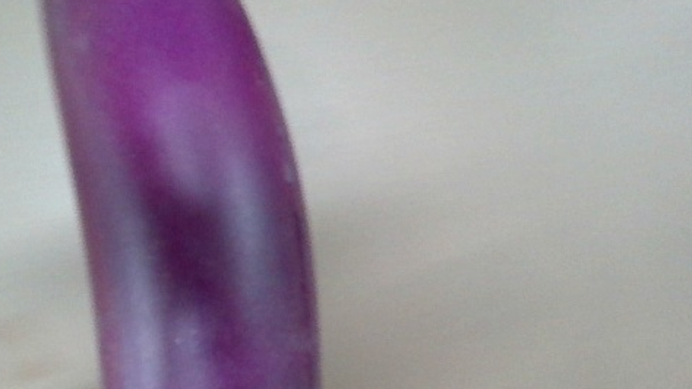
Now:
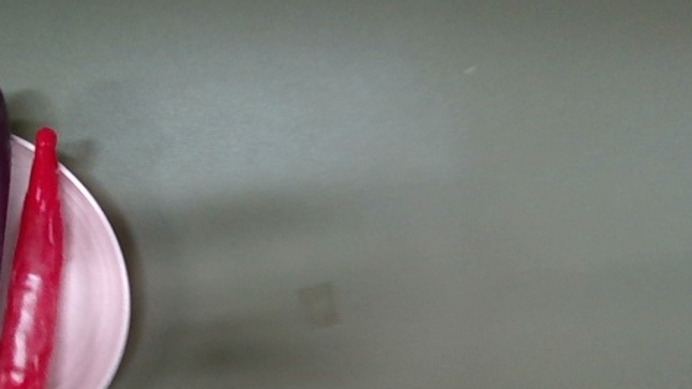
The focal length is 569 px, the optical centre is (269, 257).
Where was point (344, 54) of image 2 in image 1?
out of view
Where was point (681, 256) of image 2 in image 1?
[545, 172]
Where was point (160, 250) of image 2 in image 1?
out of view
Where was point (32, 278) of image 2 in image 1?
out of view
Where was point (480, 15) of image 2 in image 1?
out of view
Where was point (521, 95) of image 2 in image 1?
out of view
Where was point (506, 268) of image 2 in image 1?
hidden
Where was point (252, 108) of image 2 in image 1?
out of view
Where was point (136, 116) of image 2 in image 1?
out of view
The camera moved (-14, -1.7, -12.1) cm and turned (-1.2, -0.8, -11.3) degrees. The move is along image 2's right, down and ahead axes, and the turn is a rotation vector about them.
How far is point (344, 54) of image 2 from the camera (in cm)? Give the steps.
Match in image 1: out of view, so can't triangulate
Estimated depth ≈ 33.9 cm
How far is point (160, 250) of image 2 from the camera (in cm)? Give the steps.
Match in image 1: out of view, so can't triangulate
Estimated depth ≈ 34.9 cm
